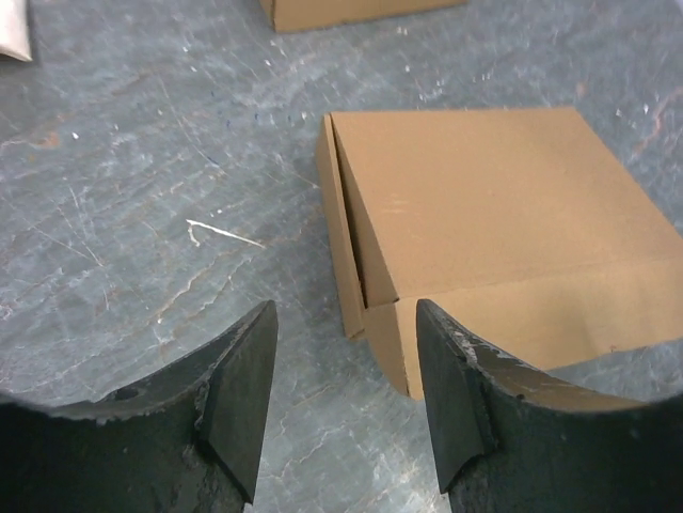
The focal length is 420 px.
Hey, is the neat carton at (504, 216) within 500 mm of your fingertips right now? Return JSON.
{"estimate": true}

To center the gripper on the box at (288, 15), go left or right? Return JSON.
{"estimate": "left"}

